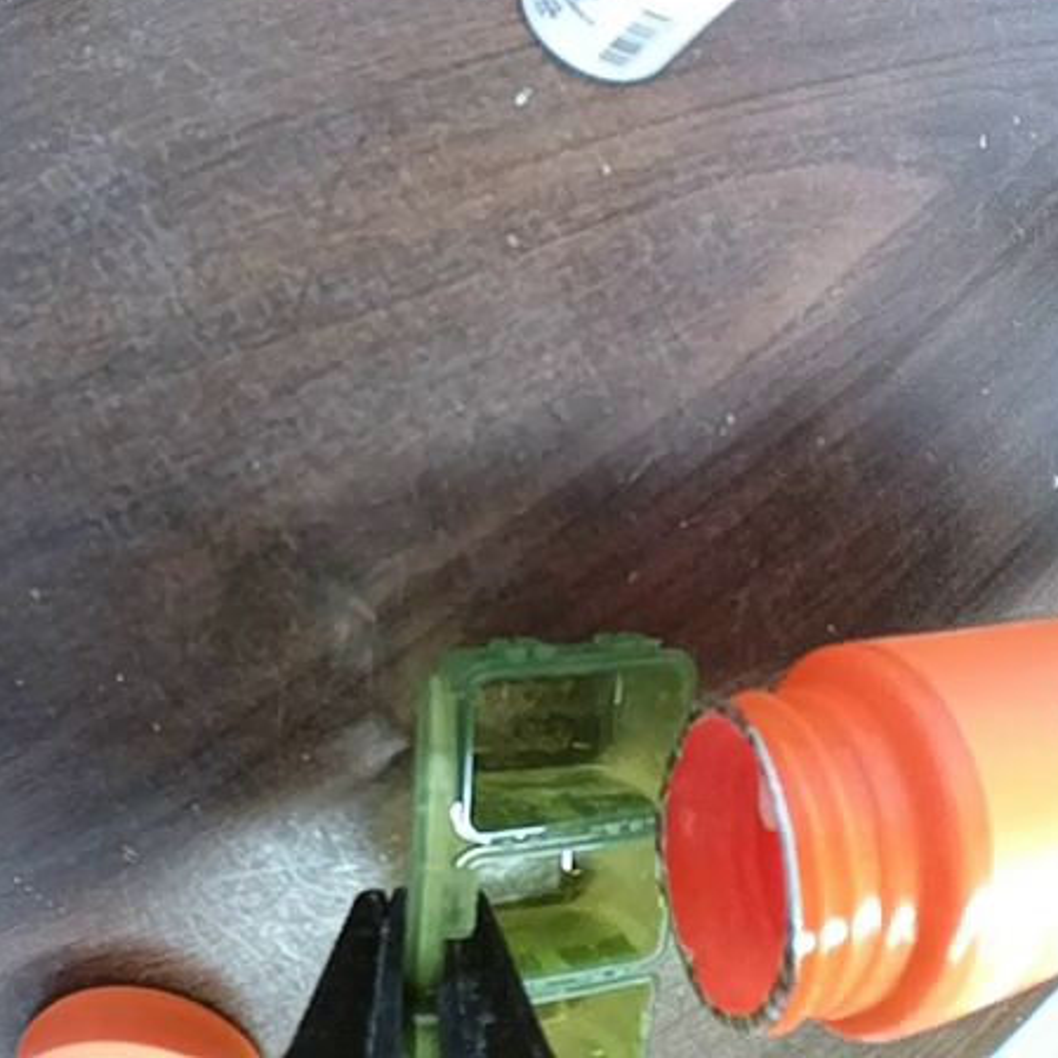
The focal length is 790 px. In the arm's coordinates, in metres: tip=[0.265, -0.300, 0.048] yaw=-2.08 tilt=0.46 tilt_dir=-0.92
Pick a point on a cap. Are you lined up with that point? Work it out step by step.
Cap: pixel (100, 1021)
Going straight down, the gripper lands at: (420, 926)
Gap right in the image ≈ -0.051 m
Gap up in the image ≈ -0.036 m
Image right, in the arm's axes = (cos(yaw), sin(yaw)) = (cos(-2.08), sin(-2.08)) = (-0.487, -0.873)
Image up, in the arm's axes = (-sin(yaw), cos(yaw)) = (0.873, -0.487)
Move = gap right × image right + gap up × image up = -0.051 × (-0.487, -0.873) + (-0.036) × (0.873, -0.487) = (-0.007, 0.062) m
New position = tip + move = (0.265, -0.300) + (-0.007, 0.062) = (0.258, -0.238) m
Length of the move = √((-0.007)² + 0.062²) = 0.062 m
Lined up (within 0.02 m)? 0.062 ≥ 0.02, so no
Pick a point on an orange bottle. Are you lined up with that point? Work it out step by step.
Orange bottle: pixel (906, 832)
Going straight down, the gripper lands at: (420, 926)
Gap right in the image ≈ 0.042 m
Gap up in the image ≈ 0.022 m
Image right, in the arm's axes = (cos(yaw), sin(yaw)) = (cos(-2.08), sin(-2.08)) = (-0.487, -0.873)
Image up, in the arm's axes = (-sin(yaw), cos(yaw)) = (0.873, -0.487)
Move = gap right × image right + gap up × image up = 0.042 × (-0.487, -0.873) + 0.022 × (0.873, -0.487) = (-0.001, -0.047) m
New position = tip + move = (0.265, -0.300) + (-0.001, -0.047) = (0.264, -0.347) m
Length of the move = √((-0.001)² + (-0.047)²) = 0.047 m
Lined up (within 0.02 m)? 0.047 ≥ 0.02, so no
